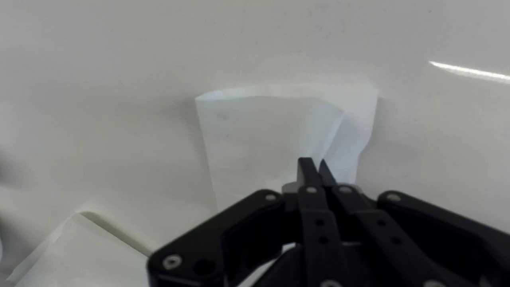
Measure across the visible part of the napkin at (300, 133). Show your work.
Real size: about 12.5 cm
Edges: (206, 153), (374, 118)
Apparent size = sqrt((374 - 206)^2 + (153 - 118)^2) = 172 px
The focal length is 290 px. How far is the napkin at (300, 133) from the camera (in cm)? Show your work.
Distance = focal length * real size / apparent size = 290 * 12.5 / 172 = 21.1 cm
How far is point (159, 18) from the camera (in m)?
0.189
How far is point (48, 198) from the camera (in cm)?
27.8
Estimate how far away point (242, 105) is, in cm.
20.7
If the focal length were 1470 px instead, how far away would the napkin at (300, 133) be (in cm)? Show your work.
Distance = focal length * real size / apparent size = 1470 * 12.5 / 172 = 106.8 cm
